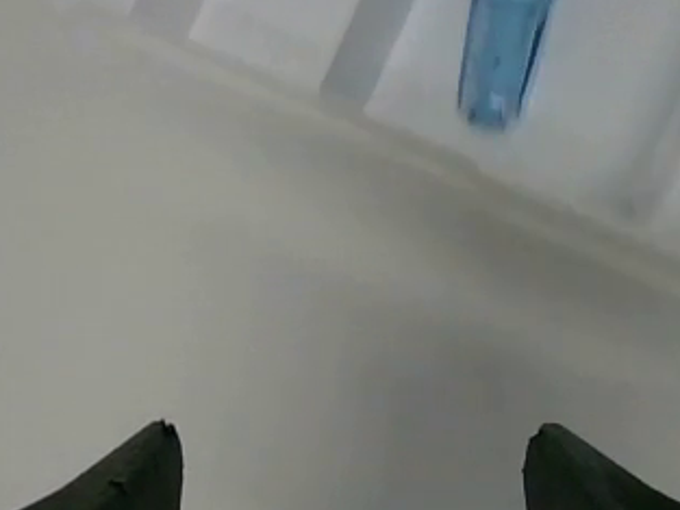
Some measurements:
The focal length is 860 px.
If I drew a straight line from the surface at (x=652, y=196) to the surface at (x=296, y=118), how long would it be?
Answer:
approx. 124 mm
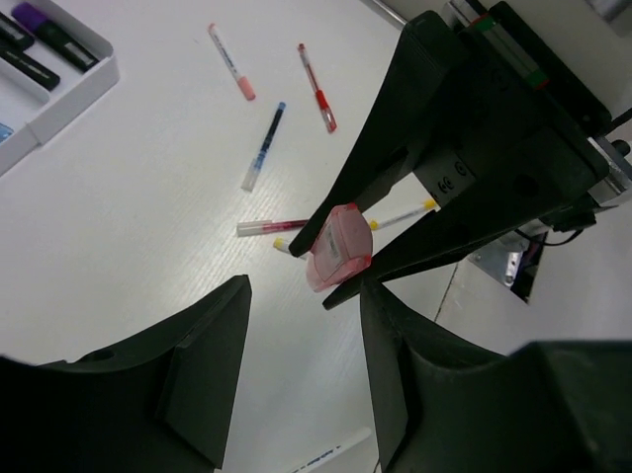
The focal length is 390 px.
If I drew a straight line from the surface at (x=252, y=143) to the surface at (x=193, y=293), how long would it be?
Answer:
approx. 210 mm
